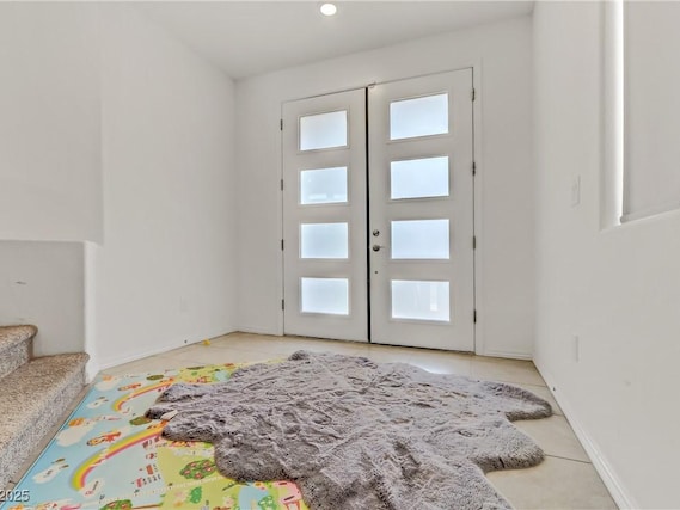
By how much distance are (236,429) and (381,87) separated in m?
2.83

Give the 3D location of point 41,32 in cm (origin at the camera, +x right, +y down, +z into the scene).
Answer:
(-190, -141, 217)

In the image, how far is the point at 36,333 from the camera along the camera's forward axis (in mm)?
1830

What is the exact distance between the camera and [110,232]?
94.5 inches

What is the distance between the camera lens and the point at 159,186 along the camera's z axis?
2.76 m

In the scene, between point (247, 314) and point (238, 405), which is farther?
point (247, 314)

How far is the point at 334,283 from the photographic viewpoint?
3.20 m

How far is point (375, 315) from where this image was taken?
300 centimetres

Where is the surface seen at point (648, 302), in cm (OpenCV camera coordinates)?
(82, 13, 89)

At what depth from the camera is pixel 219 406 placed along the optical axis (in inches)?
64.8

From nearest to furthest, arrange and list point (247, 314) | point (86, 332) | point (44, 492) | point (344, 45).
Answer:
point (44, 492), point (86, 332), point (344, 45), point (247, 314)

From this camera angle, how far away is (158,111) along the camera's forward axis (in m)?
2.77

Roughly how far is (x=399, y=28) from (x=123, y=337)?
321 cm

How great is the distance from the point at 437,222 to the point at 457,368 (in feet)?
3.83

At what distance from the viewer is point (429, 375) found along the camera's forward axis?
2.10 m

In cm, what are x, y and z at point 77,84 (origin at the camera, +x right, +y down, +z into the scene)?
(-177, -115, 230)

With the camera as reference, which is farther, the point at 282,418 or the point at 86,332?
the point at 86,332

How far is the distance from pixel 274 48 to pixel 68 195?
6.73 ft

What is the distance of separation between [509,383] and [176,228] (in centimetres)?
277

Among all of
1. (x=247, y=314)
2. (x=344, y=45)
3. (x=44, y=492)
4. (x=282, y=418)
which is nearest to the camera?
(x=44, y=492)

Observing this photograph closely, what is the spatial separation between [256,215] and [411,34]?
7.09 feet

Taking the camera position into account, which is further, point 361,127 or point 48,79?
point 361,127

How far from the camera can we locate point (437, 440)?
1337 mm
